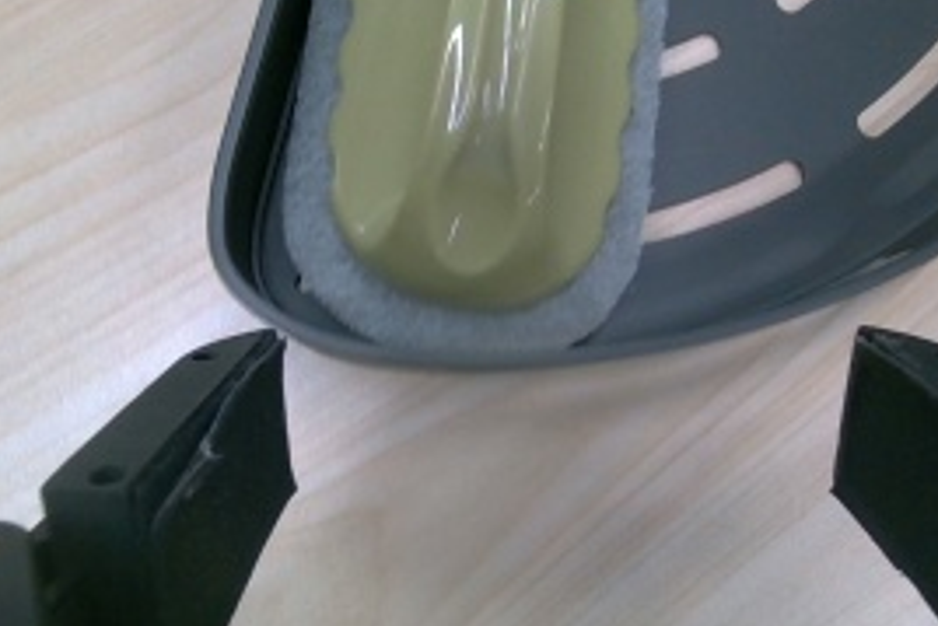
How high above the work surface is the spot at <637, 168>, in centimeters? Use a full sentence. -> Measured up from the work surface, the spot at <637, 168> is at 2.6 cm.
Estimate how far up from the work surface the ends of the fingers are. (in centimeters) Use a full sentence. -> The tool tip's height over the work surface is 7.4 cm.
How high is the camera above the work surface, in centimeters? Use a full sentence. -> The camera is 18.4 cm above the work surface.
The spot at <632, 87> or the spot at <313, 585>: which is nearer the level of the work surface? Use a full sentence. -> The one that's lower is the spot at <313, 585>.
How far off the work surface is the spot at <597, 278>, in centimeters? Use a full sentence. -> The spot at <597, 278> is 2.8 cm above the work surface.
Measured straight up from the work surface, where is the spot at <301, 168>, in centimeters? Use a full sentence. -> The spot at <301, 168> is 2.3 cm above the work surface.
